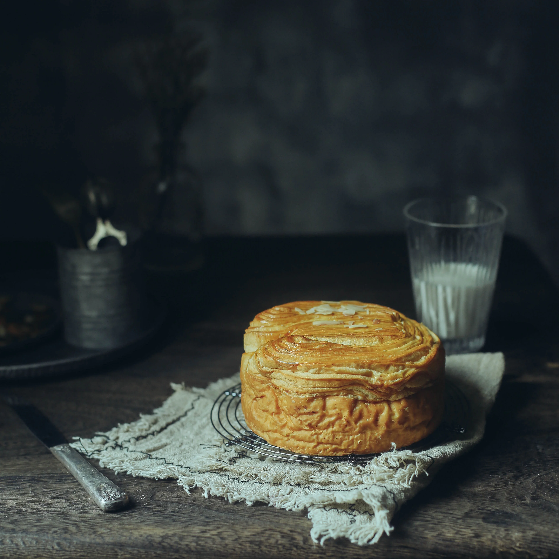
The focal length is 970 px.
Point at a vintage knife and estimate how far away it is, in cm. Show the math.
Location: (70, 456)
Endpoints: (9, 396), (120, 507)
Span in pixels = √((120 − 9)² + (507 − 396)²) = 157 px
Physical span ≈ 12.1 cm
Distance from the camera = focal length × physical span ÷ span in pixels = 970 × 12.1 ÷ 157 = 74.8 cm
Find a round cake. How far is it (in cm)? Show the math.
Location: (341, 378)
Endpoints: (241, 371), (444, 384)
Span in pixels = √((444 − 241)² + (384 − 371)²) = 203 px
Physical span ≈ 15.4 cm
Distance from the camera = focal length × physical span ÷ span in pixels = 970 × 15.4 ÷ 203 = 73.6 cm
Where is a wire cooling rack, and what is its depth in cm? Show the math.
Location: (257, 445)
Endpoints: (215, 429), (468, 425)
Span in pixels = √((468 − 215)² + (429 − 425)²) = 253 px
Physical span ≈ 20.4 cm
Distance from the camera = focal length × physical span ÷ span in pixels = 970 × 20.4 ÷ 253 = 78.2 cm
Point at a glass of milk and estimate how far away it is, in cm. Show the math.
Location: (455, 265)
Endpoints: (453, 198), (457, 353)
Span in pixels = √((457 − 453)² + (353 − 198)²) = 155 px
Physical span ≈ 14.8 cm
Distance from the camera = focal length × physical span ÷ span in pixels = 970 × 14.8 ÷ 155 = 92.6 cm
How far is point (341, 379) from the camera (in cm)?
71.8
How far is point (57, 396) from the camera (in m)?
0.87
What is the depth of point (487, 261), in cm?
92.3
